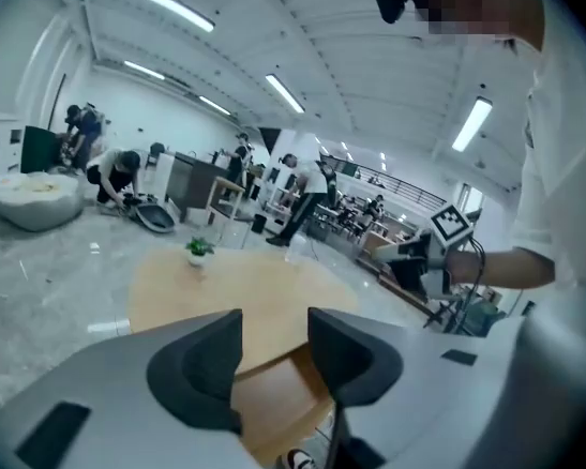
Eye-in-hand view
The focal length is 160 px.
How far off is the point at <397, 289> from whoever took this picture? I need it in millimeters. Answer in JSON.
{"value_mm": 2680}

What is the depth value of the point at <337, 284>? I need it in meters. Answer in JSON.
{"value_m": 0.895}

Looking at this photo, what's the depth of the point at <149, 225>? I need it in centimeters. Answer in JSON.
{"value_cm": 116.1}

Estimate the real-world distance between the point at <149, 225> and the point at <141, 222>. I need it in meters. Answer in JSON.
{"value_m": 0.196}

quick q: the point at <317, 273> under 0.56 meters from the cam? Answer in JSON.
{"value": false}

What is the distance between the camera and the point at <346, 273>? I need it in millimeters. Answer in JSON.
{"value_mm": 2631}

